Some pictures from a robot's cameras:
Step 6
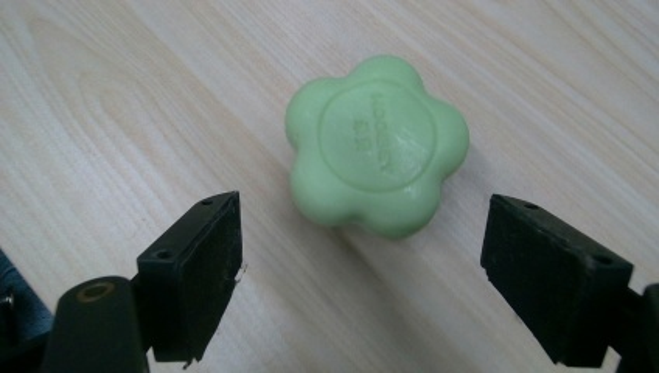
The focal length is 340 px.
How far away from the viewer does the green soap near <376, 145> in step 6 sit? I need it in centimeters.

Looks like 10.8 centimetres.

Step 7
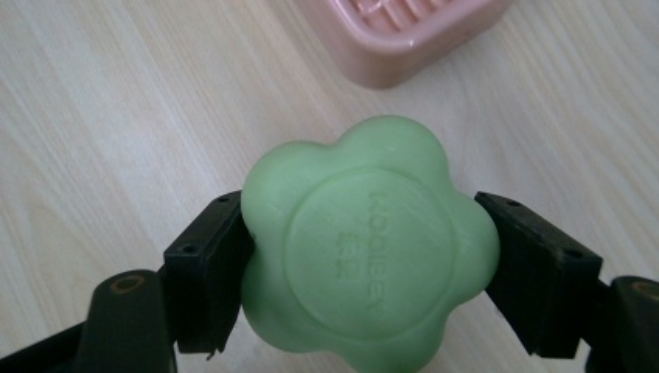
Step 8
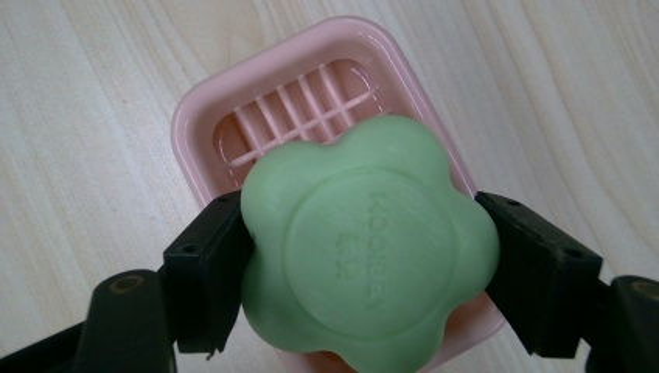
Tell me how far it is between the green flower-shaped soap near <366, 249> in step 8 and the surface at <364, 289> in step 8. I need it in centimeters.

That's roughly 0.8 centimetres.

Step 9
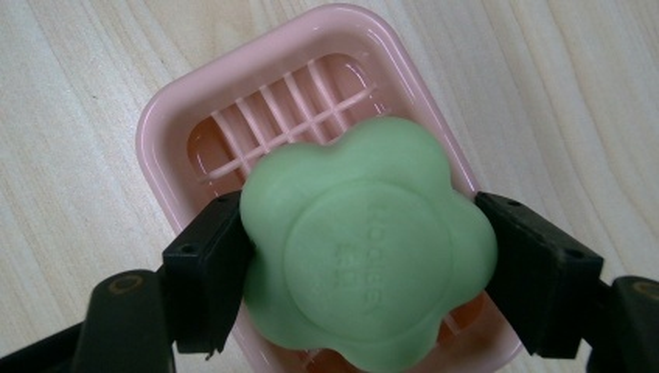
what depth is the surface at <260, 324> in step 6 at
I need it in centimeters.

Its depth is about 13.5 centimetres.

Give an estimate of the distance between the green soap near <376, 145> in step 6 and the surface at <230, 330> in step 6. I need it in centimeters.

roughly 9.3 centimetres

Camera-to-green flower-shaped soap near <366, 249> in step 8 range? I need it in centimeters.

Looks like 6.8 centimetres.

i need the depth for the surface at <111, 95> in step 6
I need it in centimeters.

About 15.0 centimetres from the camera.

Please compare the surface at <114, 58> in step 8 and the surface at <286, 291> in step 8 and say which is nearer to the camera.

The surface at <286, 291> in step 8, it seems.

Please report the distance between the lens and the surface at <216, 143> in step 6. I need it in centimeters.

14.7 centimetres.

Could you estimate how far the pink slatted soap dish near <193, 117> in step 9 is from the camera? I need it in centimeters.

10.0 centimetres, roughly.

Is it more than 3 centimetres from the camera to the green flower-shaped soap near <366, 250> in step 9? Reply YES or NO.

YES

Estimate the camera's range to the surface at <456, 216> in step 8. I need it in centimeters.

I'd estimate 7.2 centimetres.

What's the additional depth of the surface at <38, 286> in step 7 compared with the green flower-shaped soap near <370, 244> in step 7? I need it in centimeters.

Around 7.8 centimetres deeper.

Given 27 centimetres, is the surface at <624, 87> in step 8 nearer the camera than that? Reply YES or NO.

YES

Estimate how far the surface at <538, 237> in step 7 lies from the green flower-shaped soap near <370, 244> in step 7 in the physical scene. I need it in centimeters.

My estimate is 3.6 centimetres.

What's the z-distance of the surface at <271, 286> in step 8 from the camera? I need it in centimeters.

Depth: 7.3 centimetres.

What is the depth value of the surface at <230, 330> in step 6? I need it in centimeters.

Its depth is about 13.5 centimetres.

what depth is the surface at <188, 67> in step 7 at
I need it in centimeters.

Roughly 14.8 centimetres.

